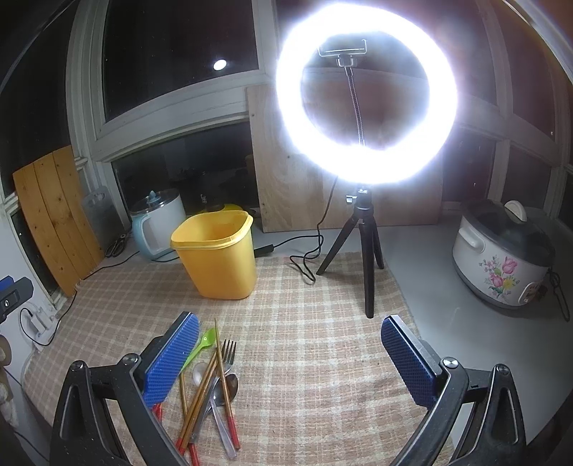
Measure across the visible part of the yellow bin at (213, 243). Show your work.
Real size: about 17.1 cm
Opposite edges: (210, 212), (216, 298)
Apparent size = sqrt((216 - 210)^2 + (298 - 212)^2) = 86 px
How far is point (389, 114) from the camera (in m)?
0.453
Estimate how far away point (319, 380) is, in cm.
26.6
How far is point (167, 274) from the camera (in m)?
0.495
